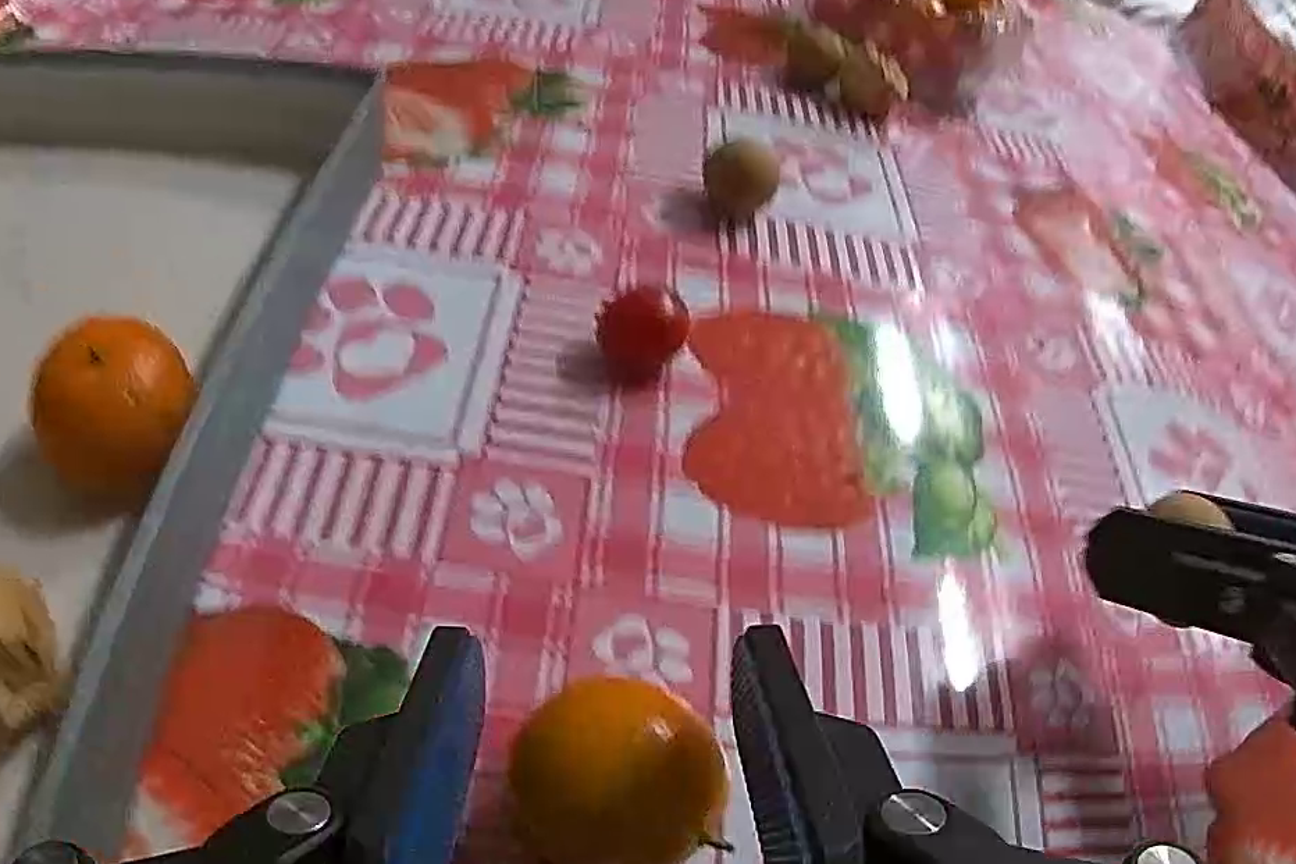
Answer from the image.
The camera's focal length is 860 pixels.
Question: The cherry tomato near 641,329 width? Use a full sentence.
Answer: Measured across, the cherry tomato near 641,329 comes to 2.4 cm.

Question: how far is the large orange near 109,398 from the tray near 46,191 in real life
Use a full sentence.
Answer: The tray near 46,191 and the large orange near 109,398 are 13.6 cm apart.

